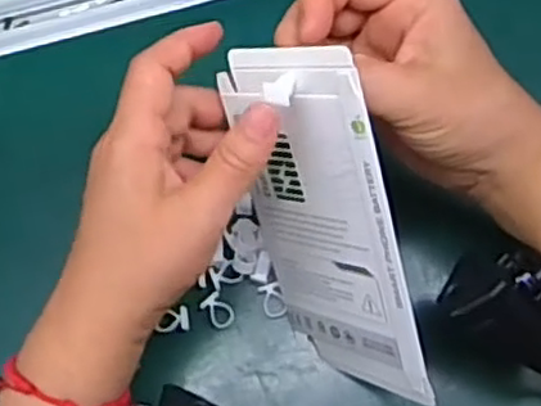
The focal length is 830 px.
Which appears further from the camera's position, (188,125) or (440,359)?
(440,359)

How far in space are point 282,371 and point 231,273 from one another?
5.8 centimetres

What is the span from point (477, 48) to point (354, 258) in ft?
0.35

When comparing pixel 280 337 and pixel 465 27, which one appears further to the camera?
pixel 280 337

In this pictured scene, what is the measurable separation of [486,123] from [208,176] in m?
0.12

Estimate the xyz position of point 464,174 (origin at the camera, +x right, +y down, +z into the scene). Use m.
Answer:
(0.086, -0.013, 0.368)

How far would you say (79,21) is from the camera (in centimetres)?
50.1

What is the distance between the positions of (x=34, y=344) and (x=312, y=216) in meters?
0.13

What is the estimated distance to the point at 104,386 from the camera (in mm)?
349

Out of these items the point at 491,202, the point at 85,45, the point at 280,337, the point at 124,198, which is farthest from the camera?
the point at 85,45

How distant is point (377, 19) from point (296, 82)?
48mm

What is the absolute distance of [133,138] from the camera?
347mm

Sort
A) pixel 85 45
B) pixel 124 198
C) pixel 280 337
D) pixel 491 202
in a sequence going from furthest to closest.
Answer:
pixel 85 45, pixel 280 337, pixel 491 202, pixel 124 198

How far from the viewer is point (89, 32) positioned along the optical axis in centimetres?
49.3

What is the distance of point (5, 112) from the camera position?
481 millimetres

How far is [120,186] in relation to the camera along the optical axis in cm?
33.8

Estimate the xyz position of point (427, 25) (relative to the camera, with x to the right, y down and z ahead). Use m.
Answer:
(0.066, -0.075, 0.348)

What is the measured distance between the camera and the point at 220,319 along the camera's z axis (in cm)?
43.8

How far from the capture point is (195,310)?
1.450 feet

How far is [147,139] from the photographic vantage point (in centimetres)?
34.8

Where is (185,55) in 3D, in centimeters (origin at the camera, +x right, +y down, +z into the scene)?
(-3.8, -6.6, 37.0)

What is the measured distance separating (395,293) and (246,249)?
0.350 feet

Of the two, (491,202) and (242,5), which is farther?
(242,5)
